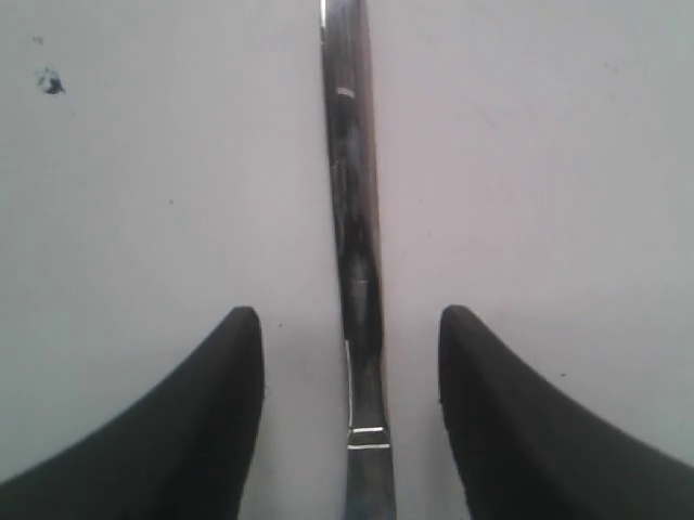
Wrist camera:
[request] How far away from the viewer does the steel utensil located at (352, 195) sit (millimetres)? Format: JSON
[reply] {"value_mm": 137}
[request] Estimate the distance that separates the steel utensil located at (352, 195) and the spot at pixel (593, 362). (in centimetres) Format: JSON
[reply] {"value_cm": 8.2}
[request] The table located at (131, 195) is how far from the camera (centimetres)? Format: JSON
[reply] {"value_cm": 13.8}
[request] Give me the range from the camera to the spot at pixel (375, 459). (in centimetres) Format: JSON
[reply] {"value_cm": 14.7}
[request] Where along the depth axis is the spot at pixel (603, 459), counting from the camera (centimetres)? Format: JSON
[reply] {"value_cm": 6.8}
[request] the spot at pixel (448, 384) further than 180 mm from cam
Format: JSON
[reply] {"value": false}
